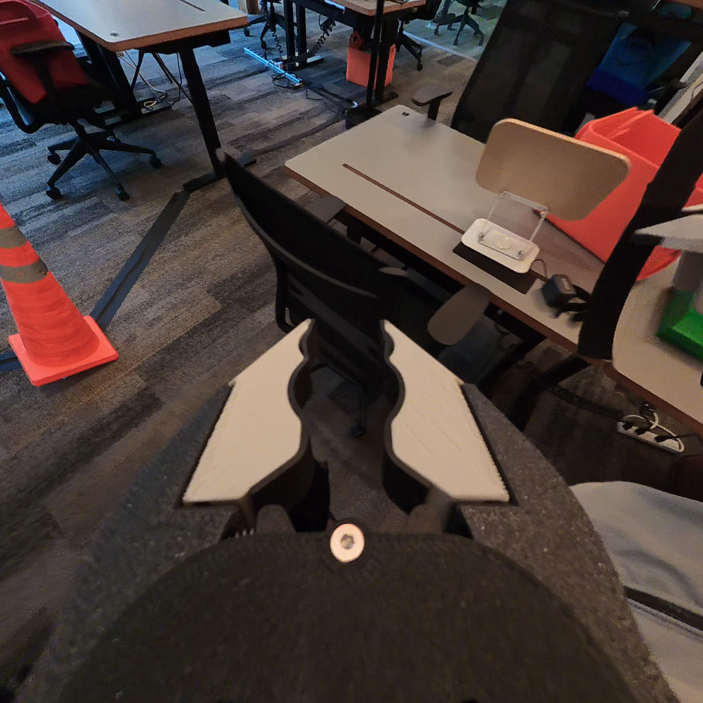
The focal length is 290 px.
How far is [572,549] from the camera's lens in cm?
5.4

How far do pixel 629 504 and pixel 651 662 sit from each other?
270 millimetres

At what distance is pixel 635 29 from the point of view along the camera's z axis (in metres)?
1.930

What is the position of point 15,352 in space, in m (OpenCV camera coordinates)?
(-1.441, 0.002, 1.265)

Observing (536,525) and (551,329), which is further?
(551,329)

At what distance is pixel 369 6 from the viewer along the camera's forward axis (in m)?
2.221

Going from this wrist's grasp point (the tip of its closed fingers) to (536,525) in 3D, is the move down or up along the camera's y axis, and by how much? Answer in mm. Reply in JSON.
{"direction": "down", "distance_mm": 49}

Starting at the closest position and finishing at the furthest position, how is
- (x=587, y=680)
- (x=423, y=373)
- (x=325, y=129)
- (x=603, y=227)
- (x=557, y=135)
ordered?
1. (x=587, y=680)
2. (x=423, y=373)
3. (x=557, y=135)
4. (x=603, y=227)
5. (x=325, y=129)

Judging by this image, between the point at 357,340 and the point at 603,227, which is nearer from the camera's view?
the point at 357,340

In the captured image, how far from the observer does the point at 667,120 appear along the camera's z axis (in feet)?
6.900

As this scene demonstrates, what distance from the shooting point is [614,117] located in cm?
87.6

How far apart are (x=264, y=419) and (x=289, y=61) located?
172.06 inches

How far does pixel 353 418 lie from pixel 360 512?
1.261ft

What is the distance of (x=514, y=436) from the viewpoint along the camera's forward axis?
7.6 centimetres

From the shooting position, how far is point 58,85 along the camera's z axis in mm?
1514

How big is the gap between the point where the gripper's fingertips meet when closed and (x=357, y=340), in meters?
0.700

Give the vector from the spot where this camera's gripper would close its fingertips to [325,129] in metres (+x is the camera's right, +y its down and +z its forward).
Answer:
(-0.230, -1.965, 2.476)

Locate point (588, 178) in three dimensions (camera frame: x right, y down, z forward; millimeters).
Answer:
(616, -450, 766)

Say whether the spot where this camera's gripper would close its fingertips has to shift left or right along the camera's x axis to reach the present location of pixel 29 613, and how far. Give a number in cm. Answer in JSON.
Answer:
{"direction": "left", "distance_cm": 105.1}

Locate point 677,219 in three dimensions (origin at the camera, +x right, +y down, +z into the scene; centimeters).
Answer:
(19.2, -7.8, 17.4)

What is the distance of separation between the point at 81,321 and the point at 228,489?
1668mm

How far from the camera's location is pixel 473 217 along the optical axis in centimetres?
104.9

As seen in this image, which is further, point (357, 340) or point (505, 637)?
point (357, 340)

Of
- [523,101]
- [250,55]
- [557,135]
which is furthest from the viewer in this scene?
[250,55]

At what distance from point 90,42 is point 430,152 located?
8.752 feet

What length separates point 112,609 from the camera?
0.153 feet

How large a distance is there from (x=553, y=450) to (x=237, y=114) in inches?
135.78
